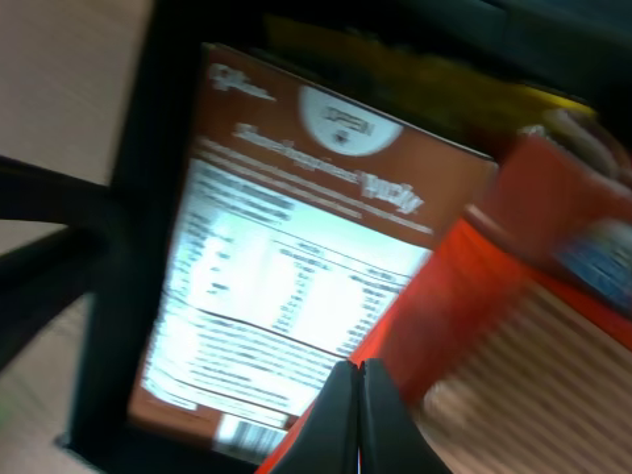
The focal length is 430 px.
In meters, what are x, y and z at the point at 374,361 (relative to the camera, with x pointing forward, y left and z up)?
(0.088, -0.012, -0.026)

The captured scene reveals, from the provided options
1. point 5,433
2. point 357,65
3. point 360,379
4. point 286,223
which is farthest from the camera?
point 5,433

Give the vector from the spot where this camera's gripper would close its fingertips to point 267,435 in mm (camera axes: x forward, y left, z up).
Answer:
(60, 25, -37)

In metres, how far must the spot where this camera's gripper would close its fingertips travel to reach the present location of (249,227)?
0.051

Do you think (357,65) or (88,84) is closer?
(357,65)

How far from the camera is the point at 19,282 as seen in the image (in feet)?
0.365

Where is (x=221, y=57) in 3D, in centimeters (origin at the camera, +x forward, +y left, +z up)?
(10.4, 2.2, 4.3)

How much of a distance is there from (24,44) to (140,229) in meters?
0.160

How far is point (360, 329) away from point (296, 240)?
0.112 feet

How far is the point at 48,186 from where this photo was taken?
0.099 m

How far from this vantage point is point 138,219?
0.131 meters

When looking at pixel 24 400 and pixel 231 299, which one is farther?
pixel 24 400

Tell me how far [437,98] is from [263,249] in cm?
7.3

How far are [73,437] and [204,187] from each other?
0.109 meters

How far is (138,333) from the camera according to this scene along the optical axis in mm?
151

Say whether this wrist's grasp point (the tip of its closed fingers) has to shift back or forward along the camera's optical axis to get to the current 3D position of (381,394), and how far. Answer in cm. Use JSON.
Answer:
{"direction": "back", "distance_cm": 2.1}

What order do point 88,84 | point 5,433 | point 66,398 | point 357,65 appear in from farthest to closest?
point 5,433 → point 66,398 → point 88,84 → point 357,65

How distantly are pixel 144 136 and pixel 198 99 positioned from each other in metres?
0.023

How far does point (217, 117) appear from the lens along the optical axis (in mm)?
109

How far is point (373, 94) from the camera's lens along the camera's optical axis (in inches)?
5.46

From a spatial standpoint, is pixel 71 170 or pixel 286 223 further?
pixel 71 170

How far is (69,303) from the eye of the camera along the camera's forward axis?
4.56 inches

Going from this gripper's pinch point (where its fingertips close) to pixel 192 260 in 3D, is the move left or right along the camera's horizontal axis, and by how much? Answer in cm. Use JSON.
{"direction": "left", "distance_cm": 4.3}

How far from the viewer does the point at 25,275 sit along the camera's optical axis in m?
0.113

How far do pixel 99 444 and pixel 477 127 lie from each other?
0.171 metres

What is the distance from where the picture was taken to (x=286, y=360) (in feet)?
0.449

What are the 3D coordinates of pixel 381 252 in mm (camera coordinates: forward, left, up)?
(116, -18, -4)
